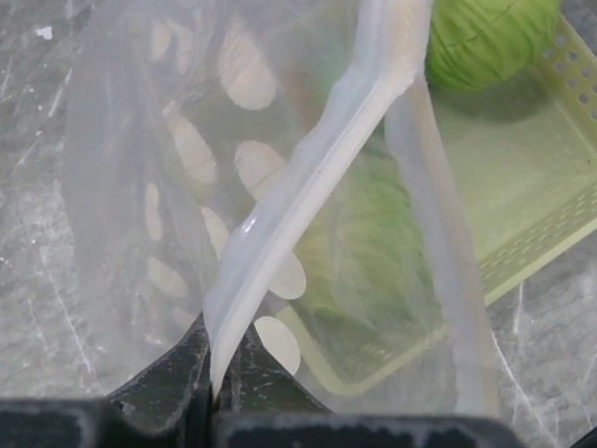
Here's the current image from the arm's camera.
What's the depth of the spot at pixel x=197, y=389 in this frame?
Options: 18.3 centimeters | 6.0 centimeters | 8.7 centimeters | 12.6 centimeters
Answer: 8.7 centimeters
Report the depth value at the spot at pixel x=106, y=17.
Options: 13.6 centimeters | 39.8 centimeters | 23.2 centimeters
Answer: 39.8 centimeters
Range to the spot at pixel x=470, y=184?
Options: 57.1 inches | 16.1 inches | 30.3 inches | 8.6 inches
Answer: 16.1 inches
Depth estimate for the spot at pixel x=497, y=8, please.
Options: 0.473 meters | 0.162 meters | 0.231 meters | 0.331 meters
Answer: 0.331 meters
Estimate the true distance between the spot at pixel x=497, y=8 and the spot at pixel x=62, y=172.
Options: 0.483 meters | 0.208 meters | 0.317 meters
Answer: 0.317 meters
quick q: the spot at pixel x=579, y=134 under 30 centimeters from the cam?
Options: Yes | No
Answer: No
